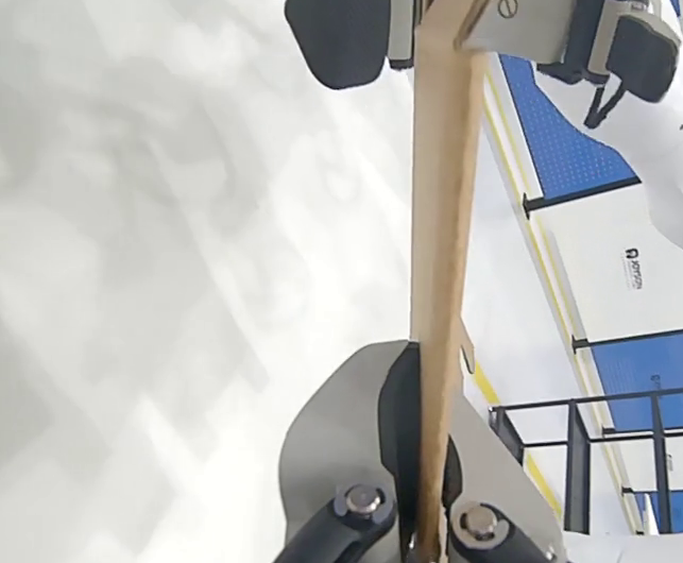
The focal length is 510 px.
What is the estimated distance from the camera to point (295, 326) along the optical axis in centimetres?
37.0

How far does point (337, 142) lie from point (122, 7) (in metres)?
0.201

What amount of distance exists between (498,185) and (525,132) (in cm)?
43.9

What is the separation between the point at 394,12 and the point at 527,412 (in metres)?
2.621

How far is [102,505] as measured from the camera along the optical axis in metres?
0.225

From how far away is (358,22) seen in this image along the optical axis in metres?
0.222

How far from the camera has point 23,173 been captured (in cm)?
23.9

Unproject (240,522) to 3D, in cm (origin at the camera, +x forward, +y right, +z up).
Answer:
(28.4, -6.0, -13.7)

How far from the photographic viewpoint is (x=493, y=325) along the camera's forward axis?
248.8cm

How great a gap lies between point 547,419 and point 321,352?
8.635ft

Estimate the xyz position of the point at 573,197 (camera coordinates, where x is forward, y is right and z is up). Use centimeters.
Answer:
(330.8, 151.3, 57.3)

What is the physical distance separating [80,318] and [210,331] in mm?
74

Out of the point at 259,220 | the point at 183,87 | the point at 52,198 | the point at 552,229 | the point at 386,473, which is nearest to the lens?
the point at 386,473

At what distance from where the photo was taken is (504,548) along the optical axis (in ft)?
0.246

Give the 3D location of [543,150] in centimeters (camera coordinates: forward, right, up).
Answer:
(324.0, 126.3, 83.3)

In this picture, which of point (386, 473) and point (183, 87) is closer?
point (386, 473)

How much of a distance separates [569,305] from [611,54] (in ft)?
12.645

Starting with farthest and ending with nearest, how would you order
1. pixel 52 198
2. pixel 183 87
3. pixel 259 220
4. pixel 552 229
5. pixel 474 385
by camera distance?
pixel 552 229, pixel 474 385, pixel 259 220, pixel 183 87, pixel 52 198

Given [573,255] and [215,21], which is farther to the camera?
[573,255]

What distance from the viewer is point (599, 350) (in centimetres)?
359.0

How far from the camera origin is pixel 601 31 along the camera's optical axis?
0.209 meters

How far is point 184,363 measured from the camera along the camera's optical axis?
283mm
